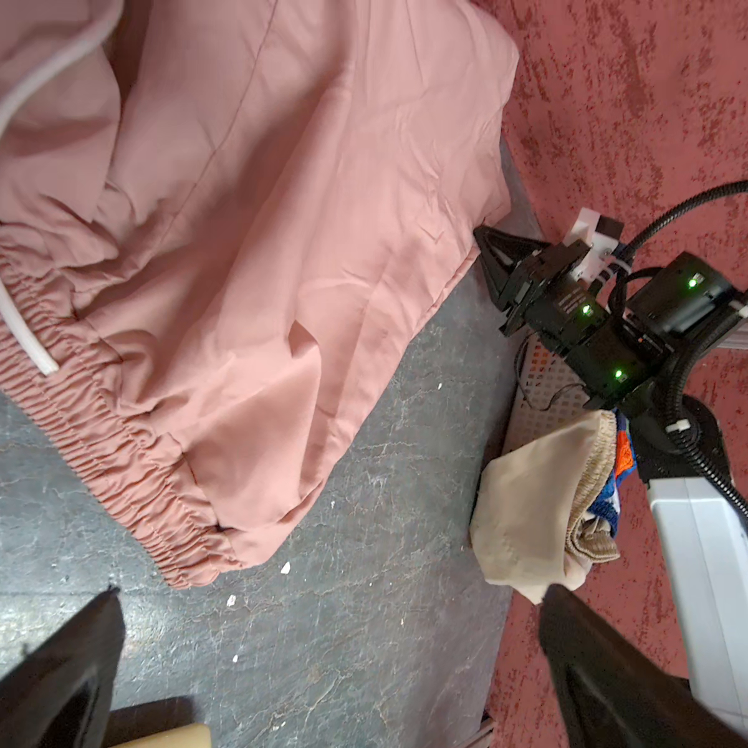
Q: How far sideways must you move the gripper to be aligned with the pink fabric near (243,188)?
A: Left by 0.044 m
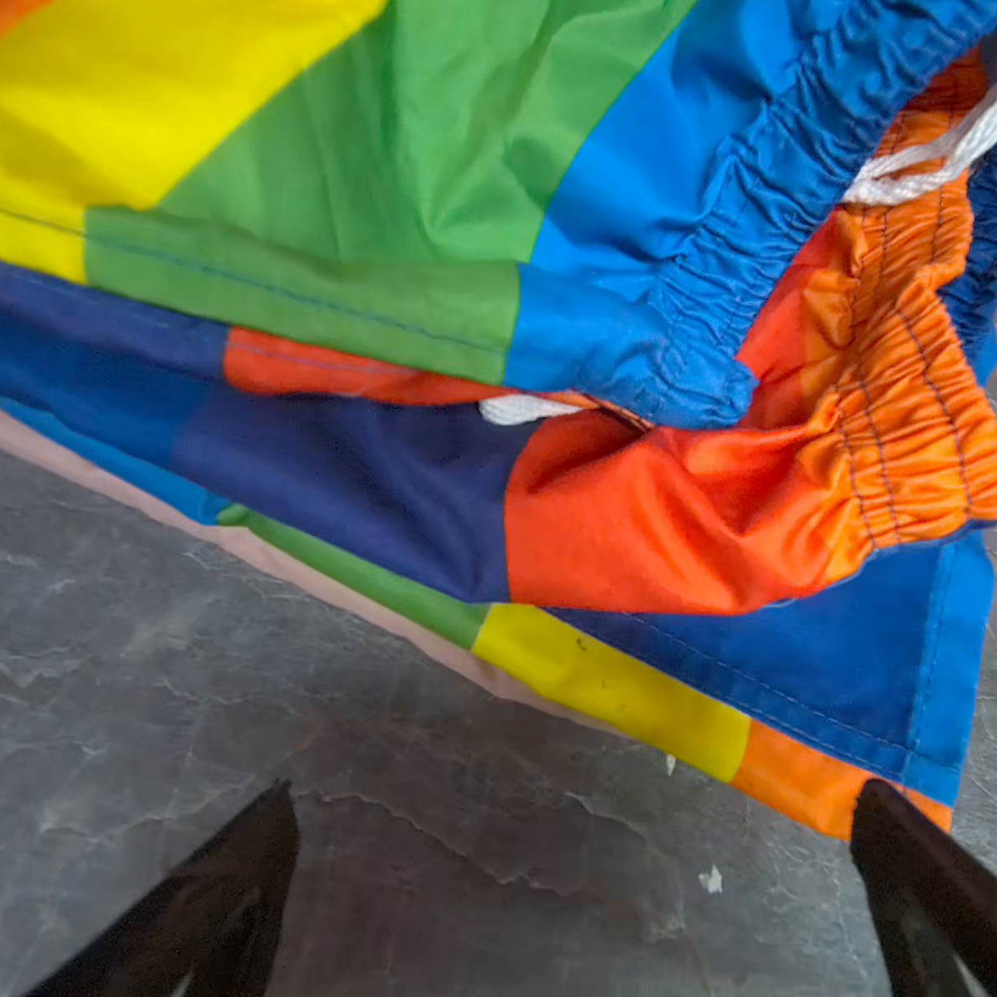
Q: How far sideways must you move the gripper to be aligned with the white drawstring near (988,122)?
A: Right by 0.098 m
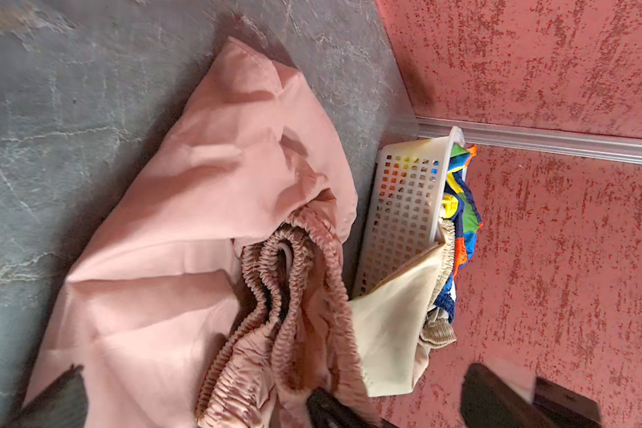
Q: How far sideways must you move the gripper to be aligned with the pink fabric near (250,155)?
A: Left by 0.012 m
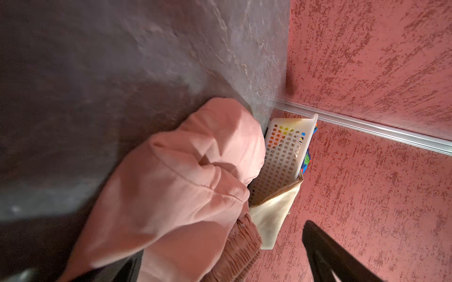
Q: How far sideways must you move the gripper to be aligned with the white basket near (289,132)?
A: Right by 0.167 m
